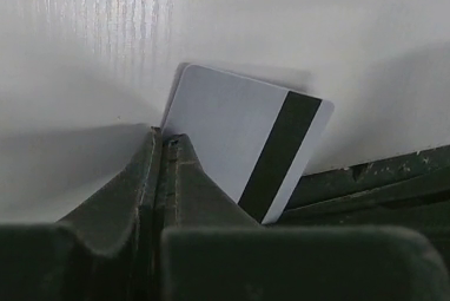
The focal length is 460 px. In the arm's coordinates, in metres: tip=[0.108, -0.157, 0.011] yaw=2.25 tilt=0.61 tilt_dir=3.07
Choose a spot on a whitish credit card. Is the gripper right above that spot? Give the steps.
Whitish credit card: pixel (255, 131)
Spot straight below the gripper: (168, 138)
Offset right in the picture ≈ 0.030 m
Offset up in the picture ≈ -0.002 m
Picture right, in the arm's axes = (cos(yaw), sin(yaw)) = (cos(2.25), sin(2.25)) = (-0.628, 0.778)
Picture up, in the arm's axes = (-sin(yaw), cos(yaw)) = (-0.778, -0.628)
Move = offset right × picture right + offset up × picture up = 0.030 × (-0.628, 0.778) + (-0.002) × (-0.778, -0.628) = (-0.017, 0.025) m
New position = tip + move = (0.108, -0.157) + (-0.017, 0.025) = (0.091, -0.132) m
Distance to move = √((-0.017)² + 0.025²) = 0.030 m
Lined up (within 0.02 m)? 0.030 ≥ 0.02, so no
